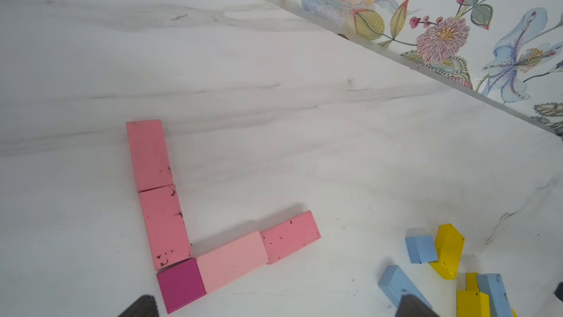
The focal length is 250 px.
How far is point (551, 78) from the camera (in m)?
0.52
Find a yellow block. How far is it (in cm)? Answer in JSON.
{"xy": [450, 240], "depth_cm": 32.4}
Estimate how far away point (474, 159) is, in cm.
42.7
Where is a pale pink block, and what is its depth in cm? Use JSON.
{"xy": [146, 135], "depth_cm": 22.1}
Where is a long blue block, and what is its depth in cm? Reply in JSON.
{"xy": [490, 282], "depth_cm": 30.6}
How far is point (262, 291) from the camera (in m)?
0.23
